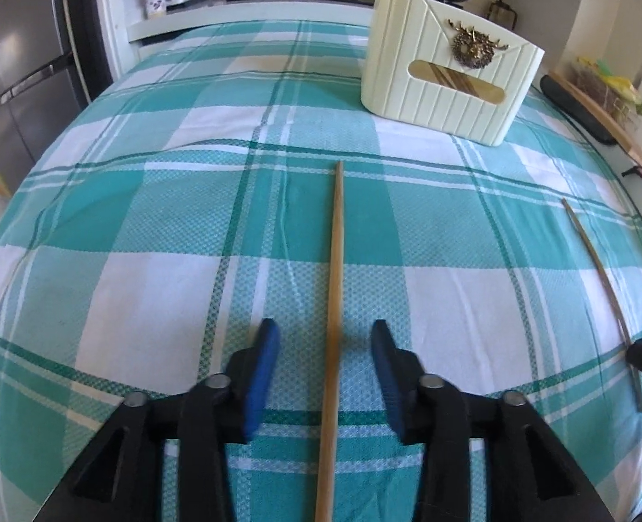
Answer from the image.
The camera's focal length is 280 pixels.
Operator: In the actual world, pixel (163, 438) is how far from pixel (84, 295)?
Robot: Roughly 11.4 centimetres in a straight line.
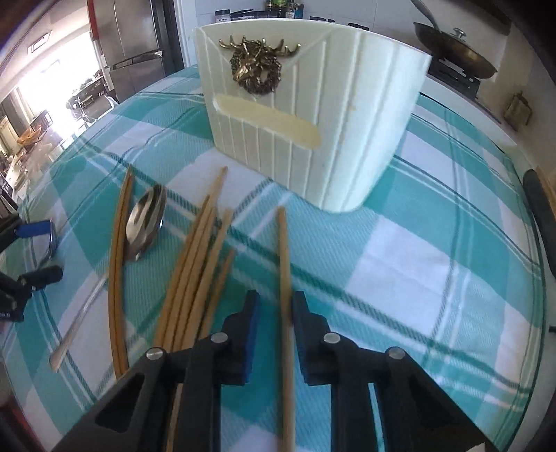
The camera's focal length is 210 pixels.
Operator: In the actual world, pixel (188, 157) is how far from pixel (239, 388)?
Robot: Roughly 20.1 centimetres in a straight line.
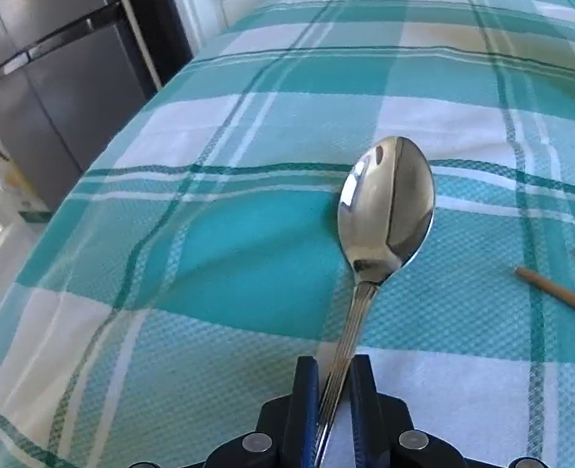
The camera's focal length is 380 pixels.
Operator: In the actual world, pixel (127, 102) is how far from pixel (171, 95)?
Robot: Roughly 61.0 centimetres in a straight line.
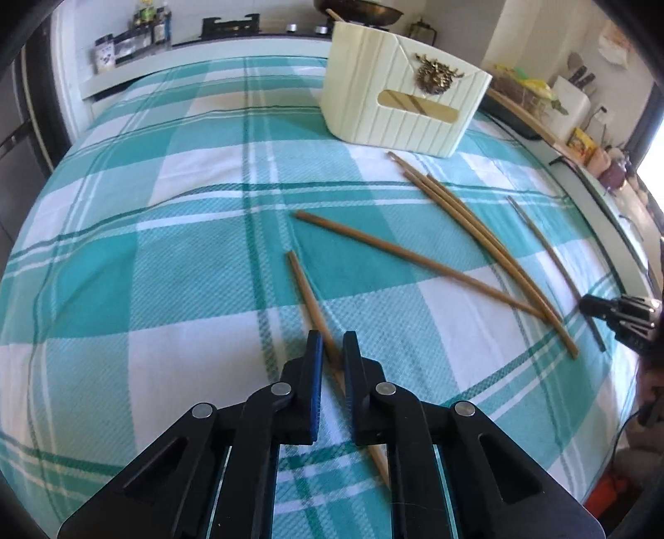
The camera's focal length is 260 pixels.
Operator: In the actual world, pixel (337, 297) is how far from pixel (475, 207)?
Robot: Roughly 18.1 centimetres in a straight line.
